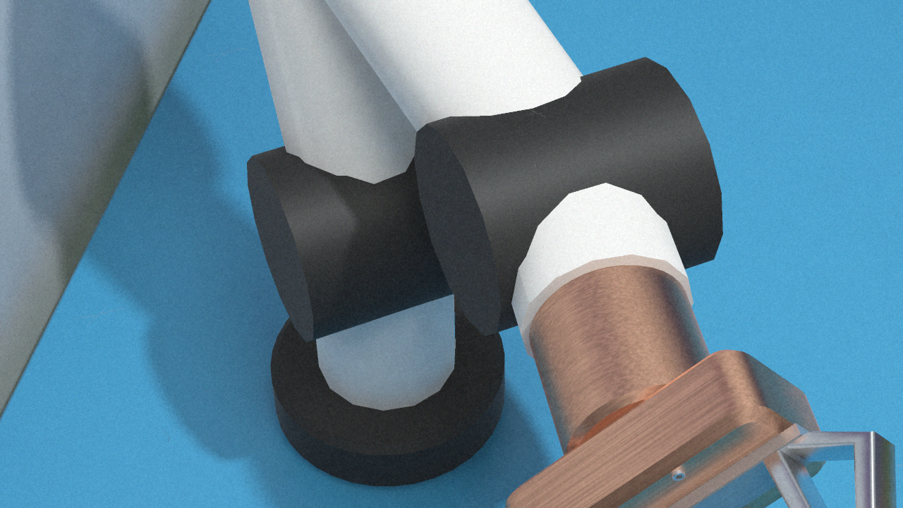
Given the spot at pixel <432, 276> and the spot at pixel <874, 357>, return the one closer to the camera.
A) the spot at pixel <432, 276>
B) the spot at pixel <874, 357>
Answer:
A
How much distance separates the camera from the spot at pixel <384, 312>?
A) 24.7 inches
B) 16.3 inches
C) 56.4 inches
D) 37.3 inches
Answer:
D
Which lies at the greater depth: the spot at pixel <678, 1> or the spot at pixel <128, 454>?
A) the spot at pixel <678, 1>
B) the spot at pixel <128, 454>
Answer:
A
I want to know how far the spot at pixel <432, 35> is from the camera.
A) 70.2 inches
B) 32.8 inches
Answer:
B
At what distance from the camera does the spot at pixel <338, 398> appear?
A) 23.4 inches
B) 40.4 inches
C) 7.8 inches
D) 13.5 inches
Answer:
B
